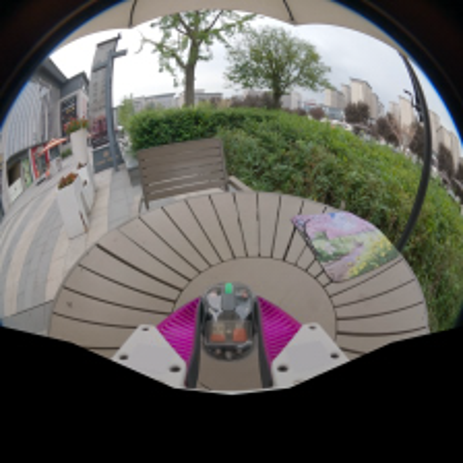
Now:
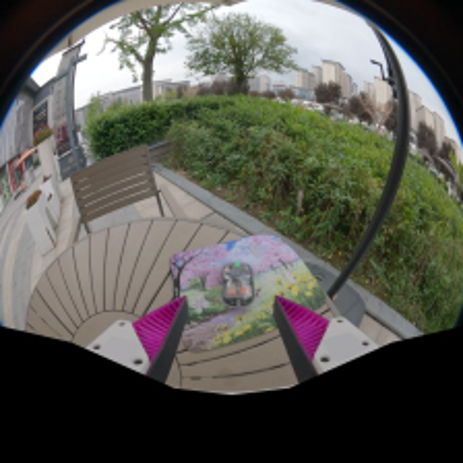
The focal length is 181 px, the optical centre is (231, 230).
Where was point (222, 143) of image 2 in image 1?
[267, 153]
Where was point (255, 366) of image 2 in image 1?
[377, 291]
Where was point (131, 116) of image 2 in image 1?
[176, 118]
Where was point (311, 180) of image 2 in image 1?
[352, 193]
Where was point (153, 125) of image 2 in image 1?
[198, 129]
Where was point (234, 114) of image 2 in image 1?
[278, 127]
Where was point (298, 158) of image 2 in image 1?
[340, 172]
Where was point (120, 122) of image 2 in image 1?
[166, 123]
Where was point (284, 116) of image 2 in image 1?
[324, 133]
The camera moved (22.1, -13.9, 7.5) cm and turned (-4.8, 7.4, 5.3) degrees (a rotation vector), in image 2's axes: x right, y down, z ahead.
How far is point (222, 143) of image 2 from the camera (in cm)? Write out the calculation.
Same point in image 1: (267, 153)
Lens distortion: too large to triangulate
Estimated depth ~ 213.3 cm
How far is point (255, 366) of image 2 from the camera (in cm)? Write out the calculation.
Same point in image 1: (377, 291)
Lens distortion: too large to triangulate
Estimated depth ~ 21.7 cm
